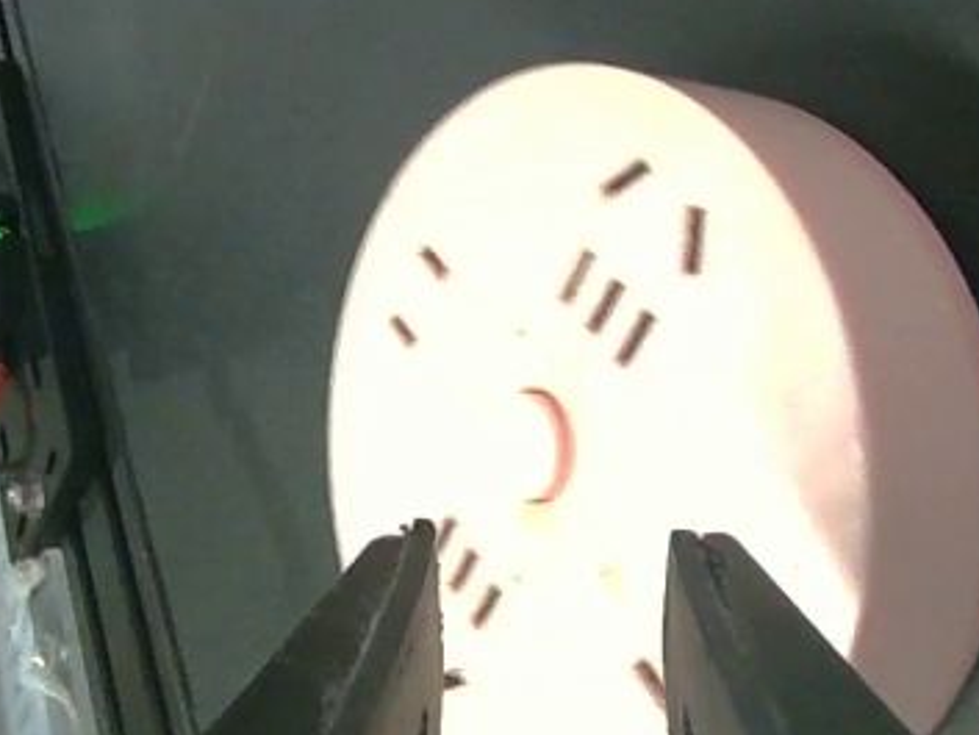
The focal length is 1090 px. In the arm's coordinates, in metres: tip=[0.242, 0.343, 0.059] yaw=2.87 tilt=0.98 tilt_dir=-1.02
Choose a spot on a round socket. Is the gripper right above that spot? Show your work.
Round socket: at (672, 431)
Going straight down, the gripper lands at: (749, 555)
Offset right in the picture ~ -0.010 m
Offset up in the picture ~ 0.013 m
Picture right, in the arm's axes = (cos(yaw), sin(yaw)) = (cos(2.87), sin(2.87)) = (-0.963, 0.268)
Picture up, in the arm's axes = (-sin(yaw), cos(yaw)) = (-0.268, -0.963)
Move = offset right * picture right + offset up * picture up = -0.010 * (-0.963, 0.268) + 0.013 * (-0.268, -0.963) = (0.006, -0.015) m
New position = tip + move = (0.242, 0.343) + (0.006, -0.015) = (0.248, 0.328) m
Distance to move = sqrt(0.006**2 + (-0.015)**2) = 0.016 m
Lined up (within 0.02 m)? 0.016 < 0.02, so yes
